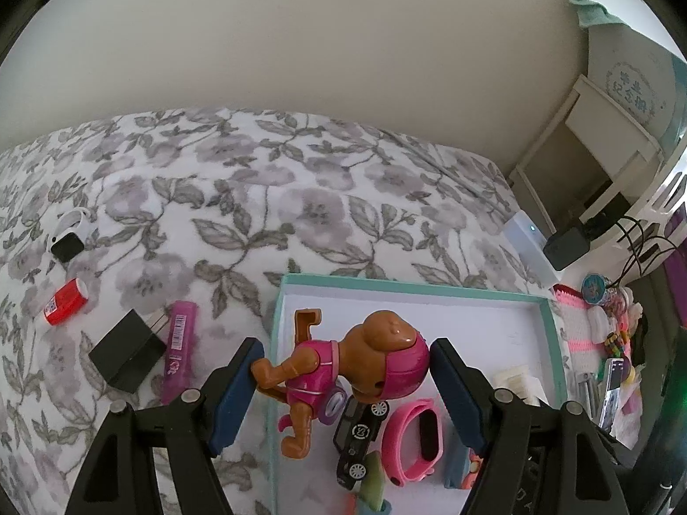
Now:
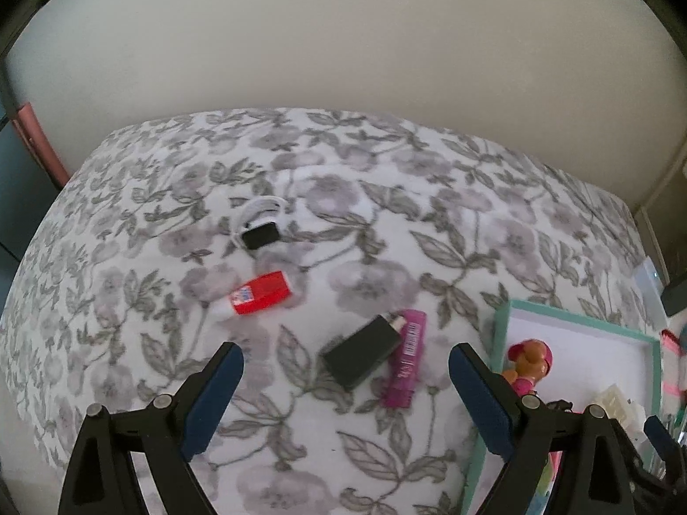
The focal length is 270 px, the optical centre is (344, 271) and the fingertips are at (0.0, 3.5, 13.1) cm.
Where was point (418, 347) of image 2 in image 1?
[186, 340]
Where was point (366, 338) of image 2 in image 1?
[116, 337]
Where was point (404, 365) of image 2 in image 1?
[172, 360]
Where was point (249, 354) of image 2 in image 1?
[63, 362]
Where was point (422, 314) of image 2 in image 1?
[192, 304]
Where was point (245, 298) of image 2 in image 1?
[52, 308]
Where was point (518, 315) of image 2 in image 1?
[298, 292]
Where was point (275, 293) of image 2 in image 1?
[75, 300]
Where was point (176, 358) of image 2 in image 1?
[23, 375]
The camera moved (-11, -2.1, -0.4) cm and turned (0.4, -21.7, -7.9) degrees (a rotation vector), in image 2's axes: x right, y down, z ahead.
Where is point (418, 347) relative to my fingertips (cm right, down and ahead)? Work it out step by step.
Match in image 1: (186, 340)
Lens distortion: too large to triangulate
Depth by eye: about 20.2 cm
Right of the camera: about 5.8 cm
Down from the camera: about 6.0 cm
From the fingertips = (right, down, depth) - fingertips = (5.8, 6.0, 20.2) - (0.0, 3.5, 13.1) = (5.8, 2.5, 7.1) cm
Would the fingertips close on that exact spot? no
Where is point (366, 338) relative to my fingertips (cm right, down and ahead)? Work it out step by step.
Match in image 1: (116, 337)
Lens distortion: too large to triangulate
Depth by eye: about 18.0 cm
Right of the camera = (x - centre x) * depth / focal length = (366 - 344) * 18.0 / 270 = 1.5 cm
Down from the camera = (y - centre y) * depth / focal length = (338 - 271) * 18.0 / 270 = 4.5 cm
From the fingertips = (right, down, depth) - fingertips = (1.5, 4.5, 18.0) - (0.0, 3.5, 13.1) = (1.5, 1.0, 4.9) cm
Would the fingertips close on that exact spot? no
